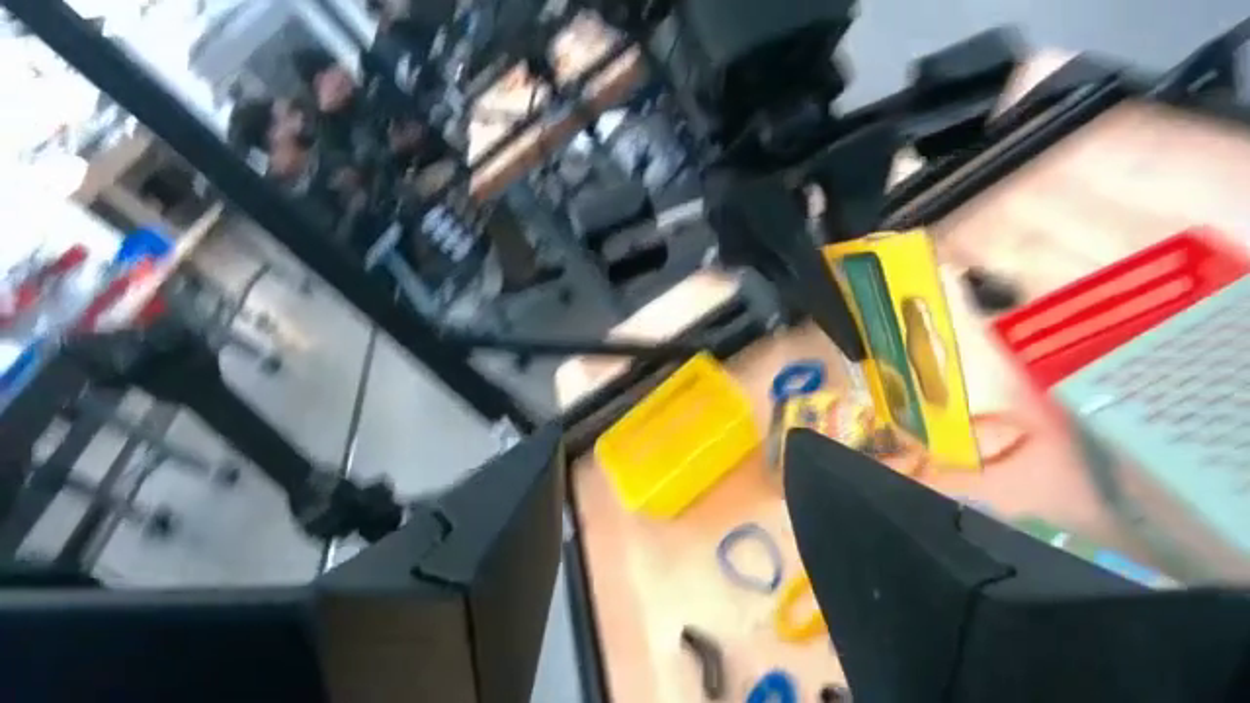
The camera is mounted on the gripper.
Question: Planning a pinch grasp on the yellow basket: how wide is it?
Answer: 15.7 centimeters

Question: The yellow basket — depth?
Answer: 65.3 centimeters

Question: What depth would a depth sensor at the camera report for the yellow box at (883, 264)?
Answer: 20.2 centimeters

